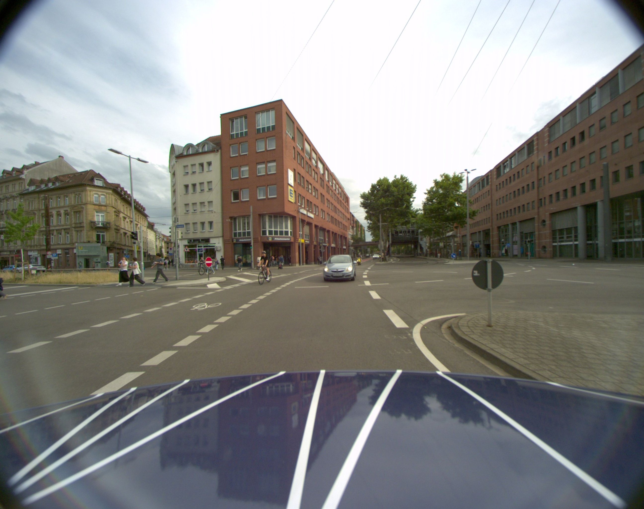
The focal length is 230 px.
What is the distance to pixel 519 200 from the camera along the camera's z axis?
134 feet

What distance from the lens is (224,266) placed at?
28759mm

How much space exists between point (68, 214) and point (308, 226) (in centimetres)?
4564

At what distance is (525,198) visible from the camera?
39371mm

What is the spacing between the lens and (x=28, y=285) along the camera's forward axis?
51.0ft

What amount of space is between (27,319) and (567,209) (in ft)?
161

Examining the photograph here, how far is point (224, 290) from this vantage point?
11001 millimetres

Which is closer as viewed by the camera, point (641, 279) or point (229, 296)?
point (229, 296)

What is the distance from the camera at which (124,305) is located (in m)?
8.53

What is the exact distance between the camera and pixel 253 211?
102 feet

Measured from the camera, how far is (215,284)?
12895mm

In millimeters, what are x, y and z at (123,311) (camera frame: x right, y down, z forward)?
(-6672, 1817, 7561)

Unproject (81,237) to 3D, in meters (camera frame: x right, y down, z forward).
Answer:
(-44.37, -3.50, 41.49)

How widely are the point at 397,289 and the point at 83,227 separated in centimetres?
5637

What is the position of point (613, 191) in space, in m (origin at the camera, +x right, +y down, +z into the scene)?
(30.75, -6.89, 23.93)

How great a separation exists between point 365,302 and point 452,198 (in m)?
45.6

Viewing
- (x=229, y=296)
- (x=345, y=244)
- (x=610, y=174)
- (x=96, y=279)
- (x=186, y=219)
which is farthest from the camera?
(x=345, y=244)

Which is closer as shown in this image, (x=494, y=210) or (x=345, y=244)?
(x=494, y=210)

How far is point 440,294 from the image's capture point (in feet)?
29.3

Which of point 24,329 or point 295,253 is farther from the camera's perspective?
point 295,253

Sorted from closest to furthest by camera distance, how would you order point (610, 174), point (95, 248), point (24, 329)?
point (24, 329) → point (610, 174) → point (95, 248)

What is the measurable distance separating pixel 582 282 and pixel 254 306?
14408 millimetres

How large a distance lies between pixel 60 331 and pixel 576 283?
18556 millimetres
